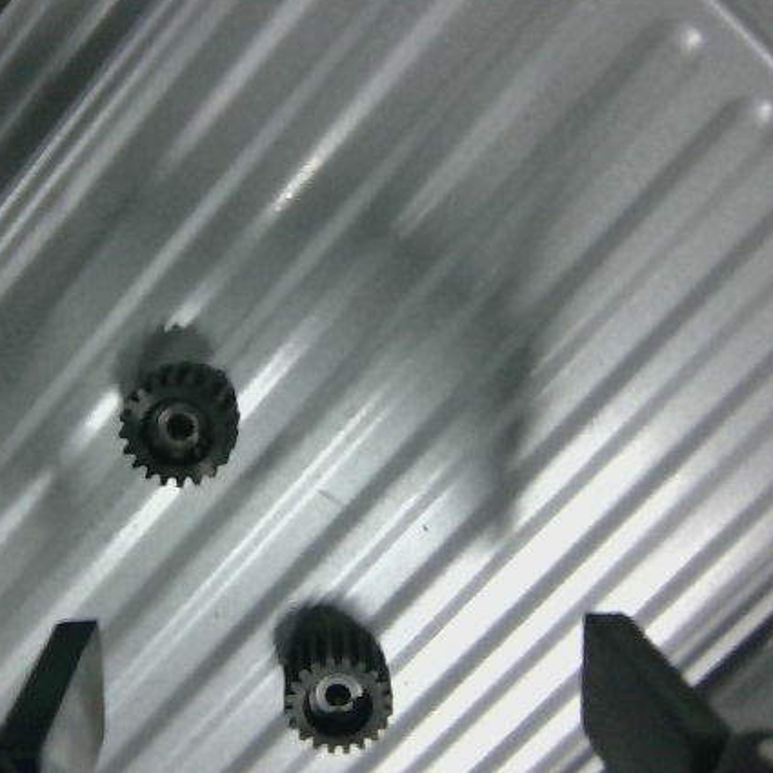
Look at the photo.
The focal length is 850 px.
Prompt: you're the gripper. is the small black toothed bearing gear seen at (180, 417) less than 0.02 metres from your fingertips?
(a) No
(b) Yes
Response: a

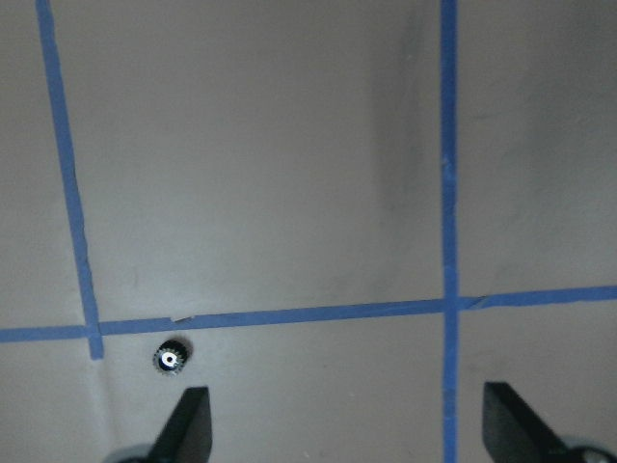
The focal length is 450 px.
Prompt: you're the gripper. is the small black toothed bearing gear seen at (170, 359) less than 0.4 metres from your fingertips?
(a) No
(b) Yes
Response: b

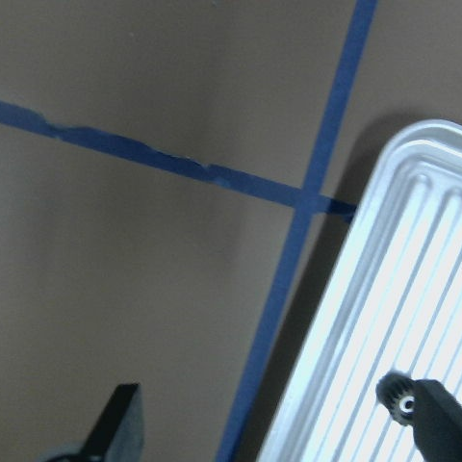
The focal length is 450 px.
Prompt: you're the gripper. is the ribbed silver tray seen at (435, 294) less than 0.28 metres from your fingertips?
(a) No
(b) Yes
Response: b

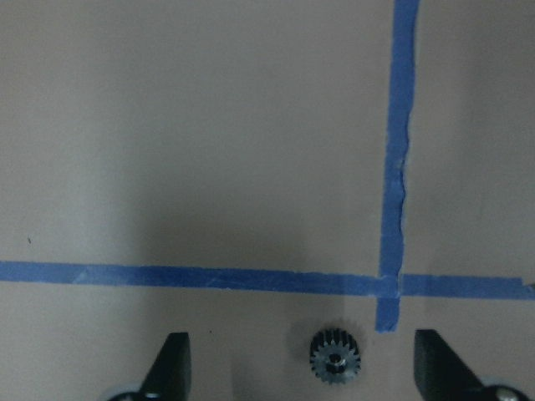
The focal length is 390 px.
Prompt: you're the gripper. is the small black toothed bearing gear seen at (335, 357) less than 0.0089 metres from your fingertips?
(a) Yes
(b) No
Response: b

